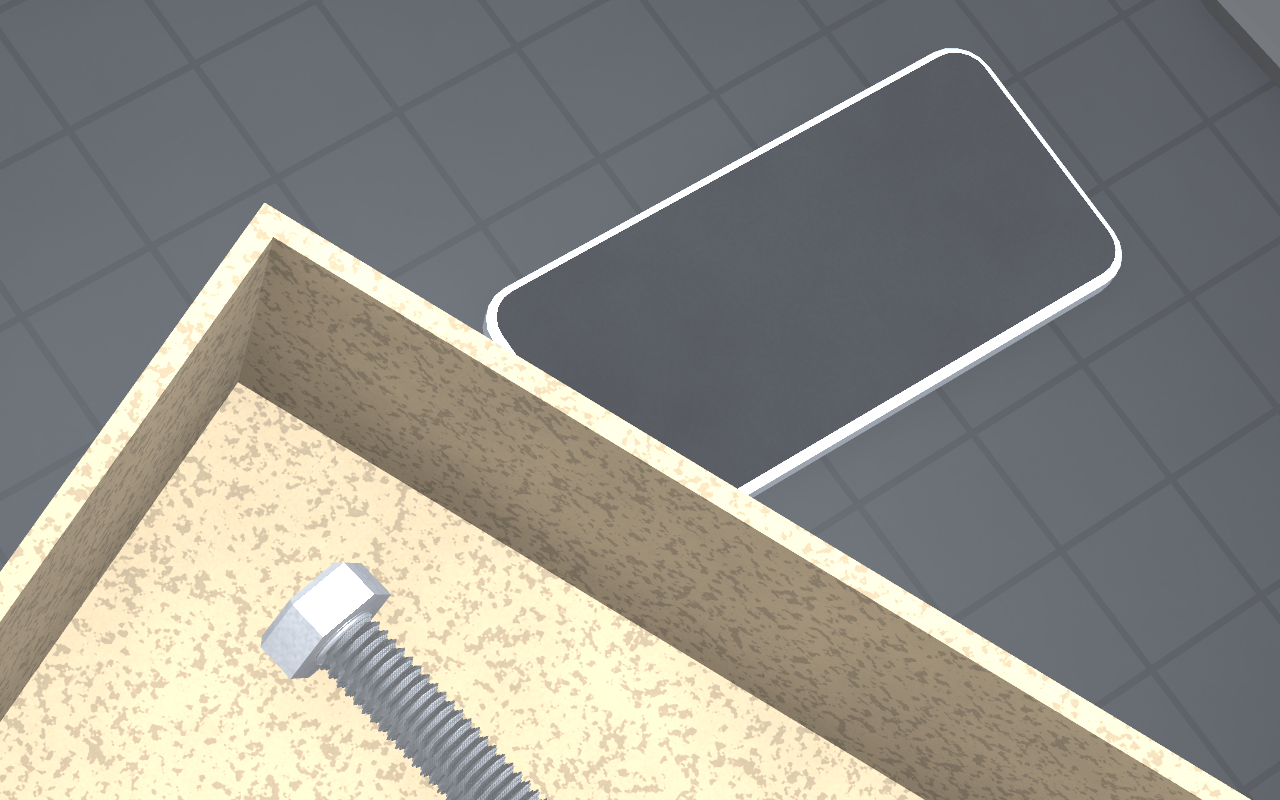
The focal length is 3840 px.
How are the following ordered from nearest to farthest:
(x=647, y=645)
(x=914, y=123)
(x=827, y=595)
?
1. (x=827, y=595)
2. (x=647, y=645)
3. (x=914, y=123)

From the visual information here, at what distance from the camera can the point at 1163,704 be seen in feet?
2.784

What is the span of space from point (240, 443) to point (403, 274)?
57 millimetres

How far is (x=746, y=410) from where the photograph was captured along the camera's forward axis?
84.9 cm

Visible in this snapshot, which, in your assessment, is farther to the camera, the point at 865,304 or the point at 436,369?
the point at 865,304

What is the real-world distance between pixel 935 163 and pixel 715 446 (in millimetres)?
92

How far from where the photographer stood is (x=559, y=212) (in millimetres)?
869

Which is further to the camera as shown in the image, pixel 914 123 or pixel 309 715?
pixel 914 123

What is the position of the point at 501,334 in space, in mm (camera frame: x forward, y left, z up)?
(845, 30, 14)

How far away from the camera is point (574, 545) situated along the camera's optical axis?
81.3cm

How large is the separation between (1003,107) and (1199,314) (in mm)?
66

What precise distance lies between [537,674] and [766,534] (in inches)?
3.14

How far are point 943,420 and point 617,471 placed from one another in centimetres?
11.8

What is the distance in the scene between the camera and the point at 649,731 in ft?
2.688

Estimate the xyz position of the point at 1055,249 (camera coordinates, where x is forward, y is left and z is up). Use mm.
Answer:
(880, -95, 34)

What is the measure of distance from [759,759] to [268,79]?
7.51 inches

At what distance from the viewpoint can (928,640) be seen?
764 millimetres

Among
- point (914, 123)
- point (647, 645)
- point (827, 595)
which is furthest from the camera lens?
point (914, 123)

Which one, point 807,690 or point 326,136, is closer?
point 807,690

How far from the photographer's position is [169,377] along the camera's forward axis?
0.752 m

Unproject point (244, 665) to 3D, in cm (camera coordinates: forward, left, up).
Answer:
(80.8, 8.3, -5.6)

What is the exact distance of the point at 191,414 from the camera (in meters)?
0.799

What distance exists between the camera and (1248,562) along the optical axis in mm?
867
